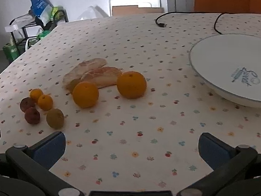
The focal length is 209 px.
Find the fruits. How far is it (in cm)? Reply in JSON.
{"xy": [85, 94], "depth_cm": 29.2}
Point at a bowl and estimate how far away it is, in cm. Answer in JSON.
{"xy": [250, 89], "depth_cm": 28.6}
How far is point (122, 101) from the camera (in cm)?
30.9
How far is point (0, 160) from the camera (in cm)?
7.2
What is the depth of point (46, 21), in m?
1.81
